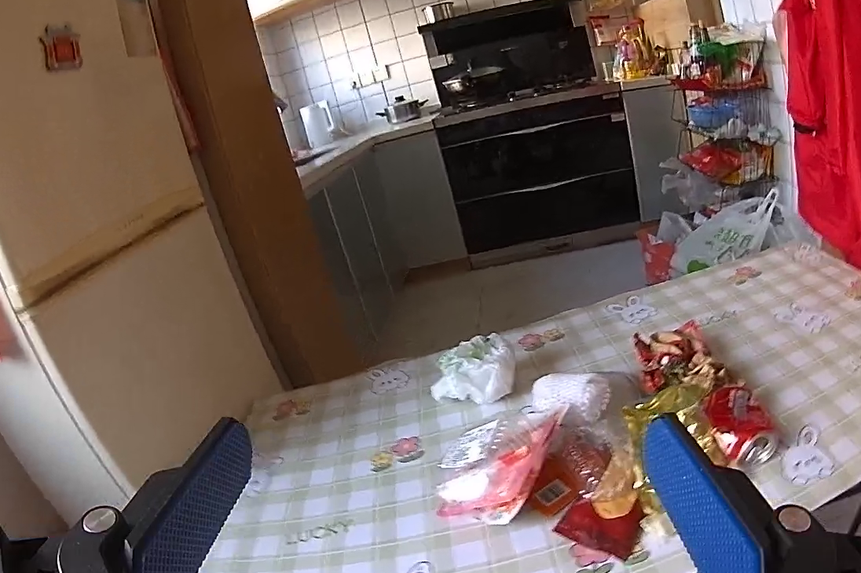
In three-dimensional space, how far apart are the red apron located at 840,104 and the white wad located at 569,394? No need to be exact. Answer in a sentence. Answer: The actual distance between the red apron located at 840,104 and the white wad located at 569,394 is close to 87 cm.
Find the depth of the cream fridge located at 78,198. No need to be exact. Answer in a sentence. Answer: Looking through the camera, the cream fridge located at 78,198 is about 56 cm away.
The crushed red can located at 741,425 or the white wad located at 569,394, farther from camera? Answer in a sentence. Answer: Depth comparison of the crushed red can located at 741,425 and the white wad located at 569,394: the farther is the white wad.
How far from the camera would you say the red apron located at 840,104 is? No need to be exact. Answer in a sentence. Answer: In camera coordinates, the red apron located at 840,104 has a depth of 71 cm.
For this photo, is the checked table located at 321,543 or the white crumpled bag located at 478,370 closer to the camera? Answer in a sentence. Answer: In this photo, of the checked table located at 321,543 and the white crumpled bag located at 478,370, the one closer to the camera is the checked table.
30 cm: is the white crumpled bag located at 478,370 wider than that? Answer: No.
